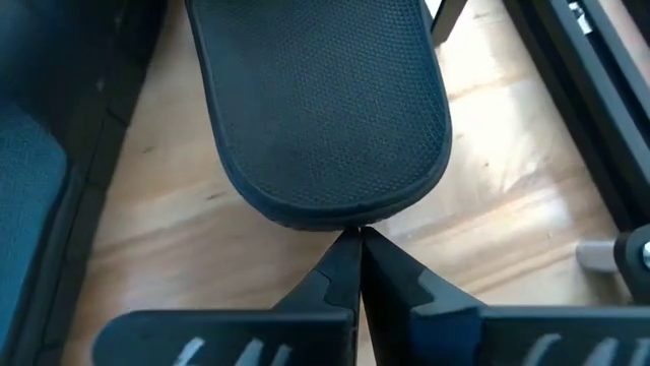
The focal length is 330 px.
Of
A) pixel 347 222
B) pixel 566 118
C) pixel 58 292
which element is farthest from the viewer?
pixel 566 118

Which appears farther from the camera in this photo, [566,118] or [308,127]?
[566,118]

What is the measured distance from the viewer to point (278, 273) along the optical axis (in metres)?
0.12

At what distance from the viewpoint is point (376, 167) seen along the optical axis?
89 mm

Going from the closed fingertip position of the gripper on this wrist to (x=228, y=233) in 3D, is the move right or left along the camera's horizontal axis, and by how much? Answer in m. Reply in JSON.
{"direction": "left", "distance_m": 0.050}

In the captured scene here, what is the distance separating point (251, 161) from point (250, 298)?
0.06 meters

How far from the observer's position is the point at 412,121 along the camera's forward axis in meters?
0.09

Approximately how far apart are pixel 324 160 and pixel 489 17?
0.12 metres

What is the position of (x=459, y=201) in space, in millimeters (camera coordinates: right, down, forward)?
(51, 8, 131)

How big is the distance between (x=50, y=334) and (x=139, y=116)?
84 mm

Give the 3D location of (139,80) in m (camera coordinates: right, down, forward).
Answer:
(-0.080, -0.042, 0.136)

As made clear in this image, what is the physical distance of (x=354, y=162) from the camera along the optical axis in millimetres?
89

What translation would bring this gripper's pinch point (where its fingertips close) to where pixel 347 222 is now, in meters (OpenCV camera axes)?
(-0.006, -0.008, -0.020)

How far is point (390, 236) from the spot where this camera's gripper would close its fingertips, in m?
0.02

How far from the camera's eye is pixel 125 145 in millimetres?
133

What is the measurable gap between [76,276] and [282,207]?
0.09 meters

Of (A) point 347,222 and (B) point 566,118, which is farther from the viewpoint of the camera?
(B) point 566,118

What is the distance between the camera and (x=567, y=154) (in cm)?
13.4

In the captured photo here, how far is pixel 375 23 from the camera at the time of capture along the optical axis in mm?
100

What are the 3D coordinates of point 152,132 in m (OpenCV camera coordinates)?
(-0.073, -0.021, 0.134)

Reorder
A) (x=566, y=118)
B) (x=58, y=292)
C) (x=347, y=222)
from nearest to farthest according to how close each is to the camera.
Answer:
(x=347, y=222)
(x=58, y=292)
(x=566, y=118)

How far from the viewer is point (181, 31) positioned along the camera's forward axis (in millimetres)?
145

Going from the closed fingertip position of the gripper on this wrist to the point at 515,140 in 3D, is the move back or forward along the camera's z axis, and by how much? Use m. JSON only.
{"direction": "forward", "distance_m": 0.027}

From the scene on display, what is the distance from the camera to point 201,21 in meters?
0.10

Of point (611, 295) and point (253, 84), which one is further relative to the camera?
point (611, 295)

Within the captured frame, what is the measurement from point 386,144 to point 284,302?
0.05 meters

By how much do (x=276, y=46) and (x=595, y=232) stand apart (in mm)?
138
